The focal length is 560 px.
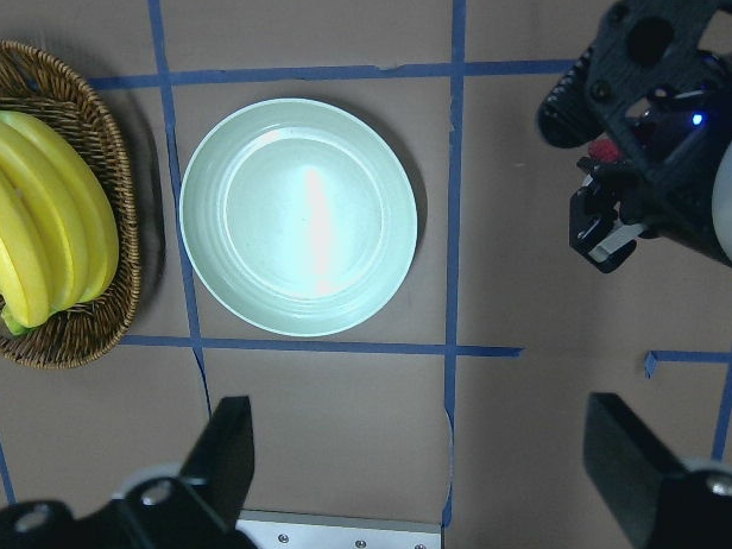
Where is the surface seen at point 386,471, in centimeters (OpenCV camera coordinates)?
(2.0, 19.4, 54.7)

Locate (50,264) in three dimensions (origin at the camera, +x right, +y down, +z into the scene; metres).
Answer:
(-0.240, -0.008, 0.427)

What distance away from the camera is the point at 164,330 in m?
0.532

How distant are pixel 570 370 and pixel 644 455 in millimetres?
399

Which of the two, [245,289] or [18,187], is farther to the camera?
[245,289]

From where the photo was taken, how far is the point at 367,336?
0.505 metres

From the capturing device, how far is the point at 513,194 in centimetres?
44.7

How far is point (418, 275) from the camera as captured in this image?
0.480 meters

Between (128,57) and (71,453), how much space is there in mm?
410

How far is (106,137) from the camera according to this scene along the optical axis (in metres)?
0.463

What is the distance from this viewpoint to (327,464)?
555 mm

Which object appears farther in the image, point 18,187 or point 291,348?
point 291,348

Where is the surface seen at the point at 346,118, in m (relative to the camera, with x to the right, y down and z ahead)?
(-0.015, -0.119, 0.423)

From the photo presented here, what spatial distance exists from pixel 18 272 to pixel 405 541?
0.424 meters

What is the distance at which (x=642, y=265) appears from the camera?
0.451m

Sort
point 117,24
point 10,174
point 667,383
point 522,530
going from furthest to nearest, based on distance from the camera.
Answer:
point 522,530
point 667,383
point 117,24
point 10,174

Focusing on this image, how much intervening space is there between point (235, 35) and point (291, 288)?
0.211 m

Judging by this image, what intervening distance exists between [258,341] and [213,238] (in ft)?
0.351

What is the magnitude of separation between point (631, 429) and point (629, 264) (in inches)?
14.51

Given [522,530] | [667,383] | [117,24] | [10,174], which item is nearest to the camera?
[10,174]

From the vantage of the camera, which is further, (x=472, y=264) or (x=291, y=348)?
(x=291, y=348)

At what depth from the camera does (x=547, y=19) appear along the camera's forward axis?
1.326ft

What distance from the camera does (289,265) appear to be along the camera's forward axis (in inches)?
19.13
